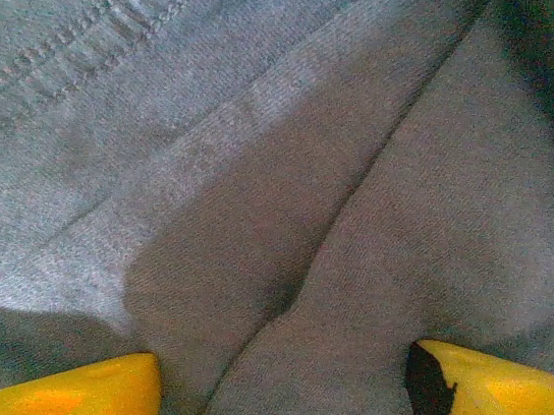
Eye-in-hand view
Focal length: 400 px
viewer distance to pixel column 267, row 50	7.0 centimetres
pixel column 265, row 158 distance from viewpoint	7.3 centimetres
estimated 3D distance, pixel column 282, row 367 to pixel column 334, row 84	5.9 centimetres
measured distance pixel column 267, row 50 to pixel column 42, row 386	7.3 centimetres
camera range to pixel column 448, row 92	7.2 centimetres
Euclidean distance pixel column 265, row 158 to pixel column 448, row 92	3.5 centimetres
